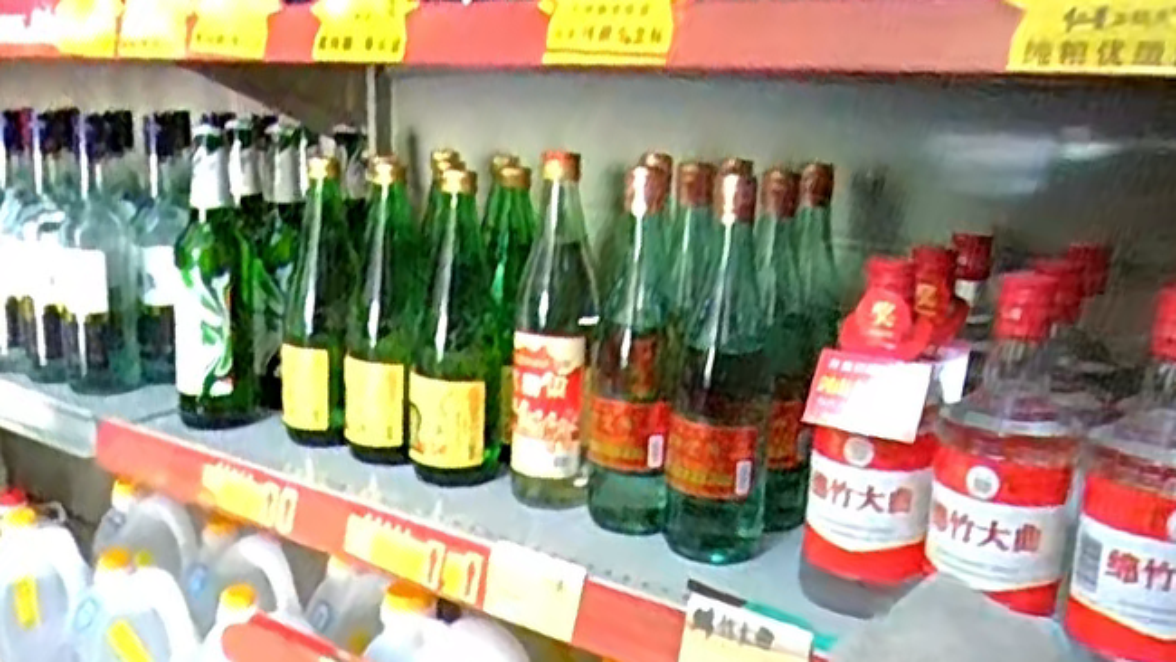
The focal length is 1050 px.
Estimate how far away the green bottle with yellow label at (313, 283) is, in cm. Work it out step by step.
Opposite edges: (330, 156), (306, 444)
Actual size ~ 24.6 cm
Apparent size = sqrt((330 - 306)**2 + (444 - 156)**2) = 289 px
Depth = focal length * actual size / apparent size = 1050 * 24.6 / 289 = 89.4 cm
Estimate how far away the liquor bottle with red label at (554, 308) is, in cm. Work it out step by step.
Opposite edges: (570, 151), (542, 509)
Actual size ~ 26.9 cm
Apparent size = sqrt((570 - 542)**2 + (509 - 151)**2) = 359 px
Depth = focal length * actual size / apparent size = 1050 * 26.9 / 359 = 78.7 cm
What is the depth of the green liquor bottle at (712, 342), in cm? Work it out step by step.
Opposite edges: (730, 167), (712, 565)
Actual size ~ 27.2 cm
Apparent size = sqrt((730 - 712)**2 + (565 - 167)**2) = 398 px
Depth = focal length * actual size / apparent size = 1050 * 27.2 / 398 = 71.8 cm
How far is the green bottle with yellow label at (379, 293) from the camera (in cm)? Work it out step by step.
Opposite edges: (389, 156), (372, 462)
Actual size ~ 24.8 cm
Apparent size = sqrt((389 - 372)**2 + (462 - 156)**2) = 306 px
Depth = focal length * actual size / apparent size = 1050 * 24.8 / 306 = 85.1 cm
